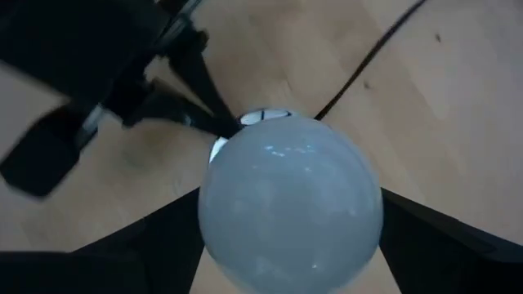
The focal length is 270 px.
the white frosted lightbulb separation from fingertips	3.3 cm.
